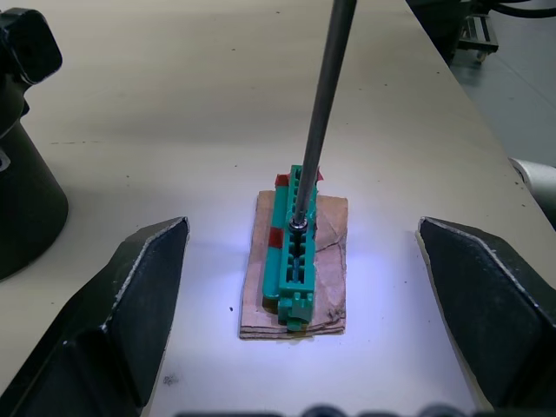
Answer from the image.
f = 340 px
[INFO] camera range to the small green-and-tan block at (296, 251): 84 millimetres
[INFO] camera proximity point (261, 103) vs point (42, 36): point (42, 36)
[INFO] far object point (146, 297) vs point (256, 247): point (256, 247)
[INFO] point (185, 331) range from camera: 84 millimetres
[INFO] point (331, 390) distance to camera: 75 millimetres
[INFO] Euclidean the small green-and-tan block at (296, 251)–point (146, 297): 36 millimetres
[INFO] viewer distance to point (506, 399): 63 millimetres
[INFO] dist point (256, 247) to point (331, 390): 41 millimetres
